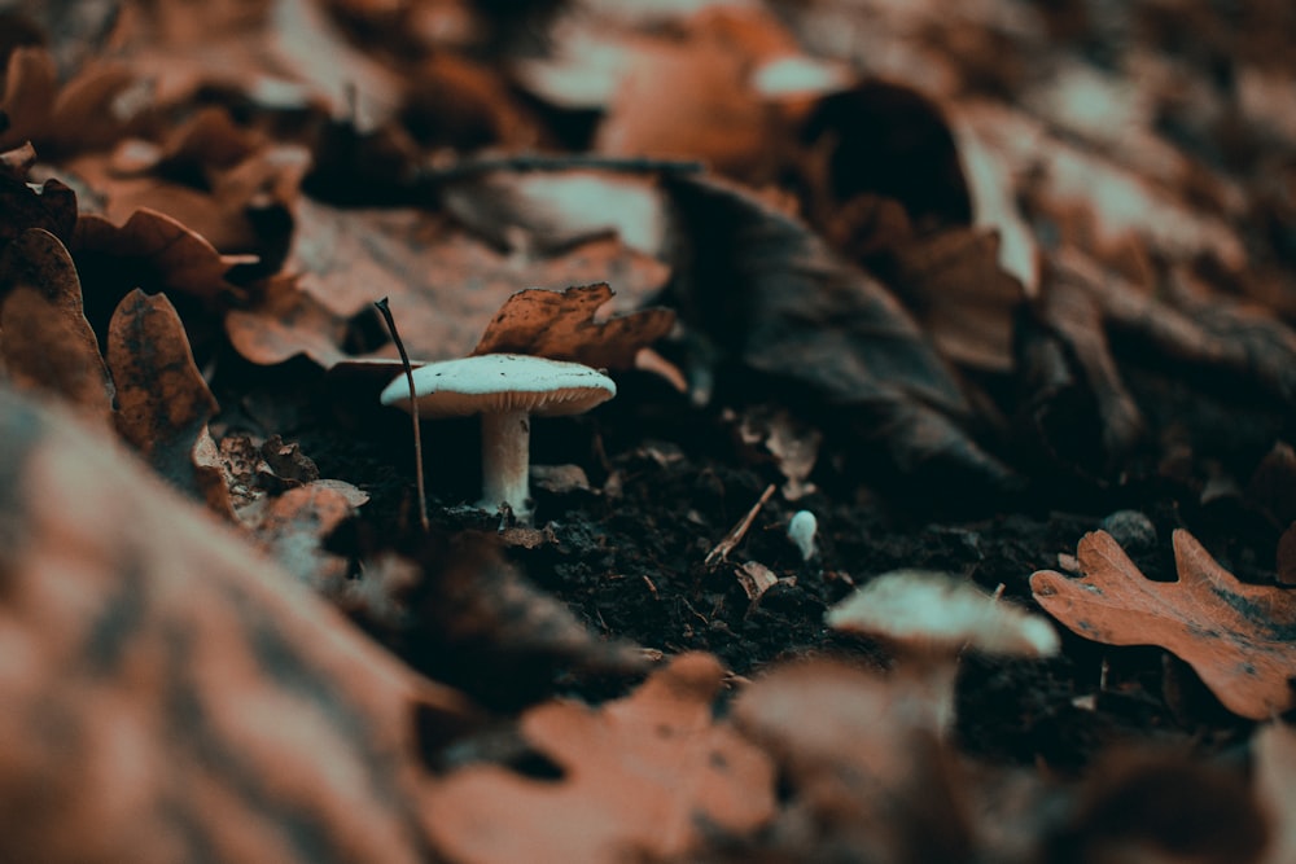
Question: Calculate the distance from the brown oak leaf located at (165, 395) to the small stick located at (412, 413).
Answer: 0.035 m

Question: depth check: the decaying leaf located at (419, 281) vs the brown oak leaf located at (165, 395), which is farther
Answer: The decaying leaf

Question: Give the 3D distance separating the decaying leaf located at (419, 281) and the mushroom cap located at (500, 387).
Answer: 0.061 m

Question: Along whichever side is longest, how long is the small stick located at (412, 413)?
Answer: 0.034 m

